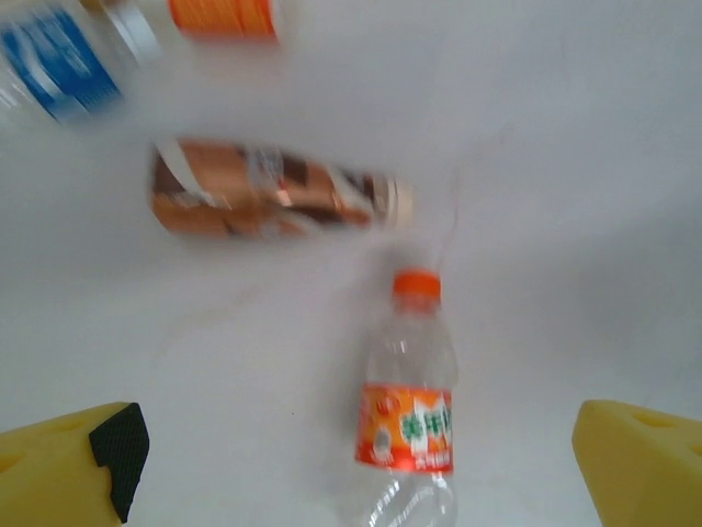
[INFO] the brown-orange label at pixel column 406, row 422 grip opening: 4.9 centimetres.
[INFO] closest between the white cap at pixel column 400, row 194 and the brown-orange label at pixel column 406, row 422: The brown-orange label.
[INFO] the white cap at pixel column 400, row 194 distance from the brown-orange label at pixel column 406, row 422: 14.2 centimetres.
